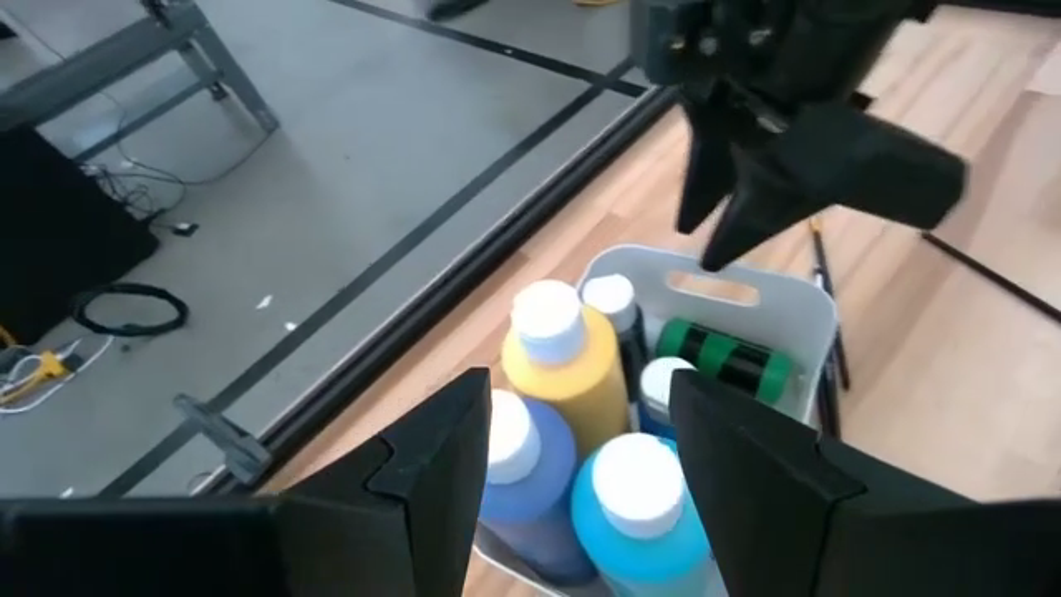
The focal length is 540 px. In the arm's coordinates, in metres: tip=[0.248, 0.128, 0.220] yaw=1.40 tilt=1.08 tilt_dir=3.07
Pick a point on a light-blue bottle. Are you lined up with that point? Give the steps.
Light-blue bottle: at (639, 504)
Where the gripper would land if lowered vertically: (615, 528)
Offset right in the picture ≈ 0.008 m
Offset up in the picture ≈ 0.004 m
Picture right, in the arm's axes = (cos(yaw), sin(yaw)) = (cos(1.40), sin(1.40)) = (0.170, 0.985)
Picture up, in the arm's axes = (-sin(yaw), cos(yaw)) = (-0.985, 0.170)
Move = offset right * picture right + offset up * picture up = 0.008 * (0.170, 0.985) + 0.004 * (-0.985, 0.170) = (-0.003, 0.009) m
Target = tip + move = (0.248, 0.128) + (-0.003, 0.009) = (0.245, 0.137) m
Length of the move = sqrt((-0.003)^2 + 0.009^2) = 0.009 m
Lined up (within 0.02 m)? 0.009 < 0.02, so yes
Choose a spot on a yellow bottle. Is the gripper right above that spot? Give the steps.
Yellow bottle: at (564, 373)
Where the gripper would land if lowered vertically: (615, 528)
Offset right in the picture ≈ -0.015 m
Offset up in the picture ≈ 0.062 m
Picture right, in the arm's axes = (cos(yaw), sin(yaw)) = (cos(1.40), sin(1.40)) = (0.170, 0.985)
Picture up, in the arm's axes = (-sin(yaw), cos(yaw)) = (-0.985, 0.170)
Move = offset right * picture right + offset up * picture up = -0.015 * (0.170, 0.985) + 0.062 * (-0.985, 0.170) = (-0.064, -0.004) m
Target = tip + move = (0.248, 0.128) + (-0.064, -0.004) = (0.184, 0.124) m
Length of the move = sqrt((-0.064)^2 + (-0.004)^2) = 0.064 m
Lined up (within 0.02 m)? 0.064 >= 0.02, so no
